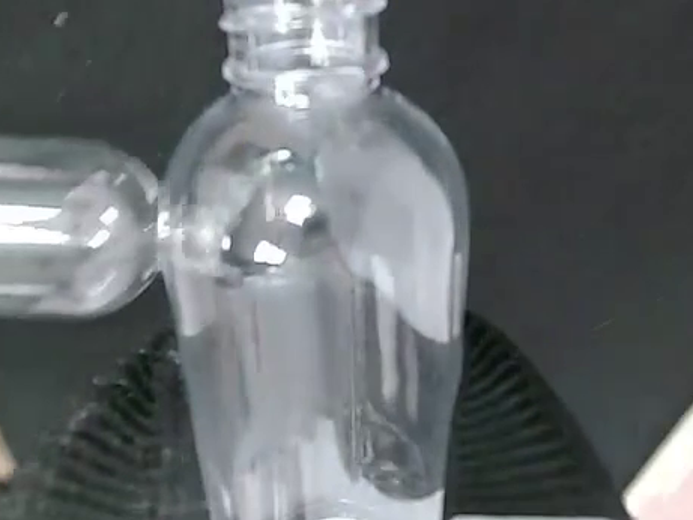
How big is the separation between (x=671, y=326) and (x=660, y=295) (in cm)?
1.3

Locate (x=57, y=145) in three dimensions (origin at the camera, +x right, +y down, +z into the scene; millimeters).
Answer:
(-73, -29, 170)

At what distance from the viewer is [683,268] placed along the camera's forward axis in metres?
0.21

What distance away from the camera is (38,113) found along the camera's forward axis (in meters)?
0.17

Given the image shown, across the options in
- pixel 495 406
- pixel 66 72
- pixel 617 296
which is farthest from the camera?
pixel 617 296

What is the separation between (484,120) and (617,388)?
10.6 cm

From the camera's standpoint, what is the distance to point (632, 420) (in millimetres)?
238

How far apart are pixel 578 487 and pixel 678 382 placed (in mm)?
168

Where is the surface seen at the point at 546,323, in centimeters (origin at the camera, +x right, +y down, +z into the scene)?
(6.2, 2.0, 21.5)

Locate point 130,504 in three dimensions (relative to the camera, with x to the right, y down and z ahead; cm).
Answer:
(-2.8, 3.2, 9.0)

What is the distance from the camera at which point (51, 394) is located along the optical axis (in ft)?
0.67

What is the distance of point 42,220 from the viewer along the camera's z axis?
174 millimetres

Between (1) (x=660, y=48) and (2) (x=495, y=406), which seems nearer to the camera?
(2) (x=495, y=406)

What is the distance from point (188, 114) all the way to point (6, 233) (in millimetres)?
57

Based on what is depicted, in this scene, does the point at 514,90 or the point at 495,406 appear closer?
the point at 495,406

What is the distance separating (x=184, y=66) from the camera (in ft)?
0.55

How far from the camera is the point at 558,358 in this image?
0.22 meters

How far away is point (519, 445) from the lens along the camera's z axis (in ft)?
0.31

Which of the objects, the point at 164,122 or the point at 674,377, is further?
the point at 674,377

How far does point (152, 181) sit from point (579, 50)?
11.6 centimetres

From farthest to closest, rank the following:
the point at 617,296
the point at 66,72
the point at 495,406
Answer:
the point at 617,296 > the point at 66,72 > the point at 495,406

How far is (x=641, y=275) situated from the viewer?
21.3 cm
